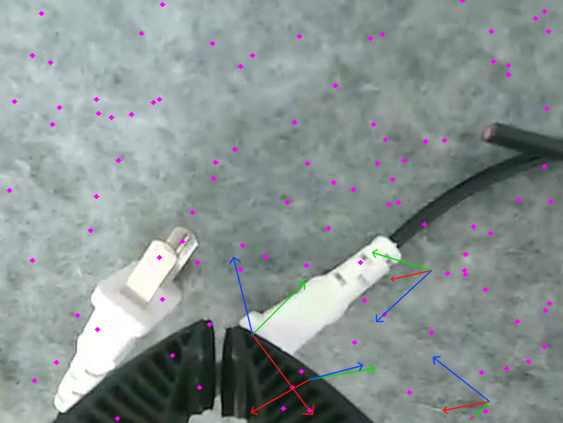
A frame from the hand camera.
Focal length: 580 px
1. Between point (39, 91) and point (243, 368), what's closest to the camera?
point (243, 368)
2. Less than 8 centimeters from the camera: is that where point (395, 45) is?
No.
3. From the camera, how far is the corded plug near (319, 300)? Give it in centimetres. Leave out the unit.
12.7
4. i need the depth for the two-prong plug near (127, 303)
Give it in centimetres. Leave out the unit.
12.4
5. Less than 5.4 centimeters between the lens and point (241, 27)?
No.
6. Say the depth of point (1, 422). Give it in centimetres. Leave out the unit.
14.6
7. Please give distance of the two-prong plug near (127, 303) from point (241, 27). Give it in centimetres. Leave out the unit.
6.6
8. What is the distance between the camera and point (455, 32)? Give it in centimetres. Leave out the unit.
13.2
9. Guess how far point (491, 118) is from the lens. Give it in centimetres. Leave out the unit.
13.4
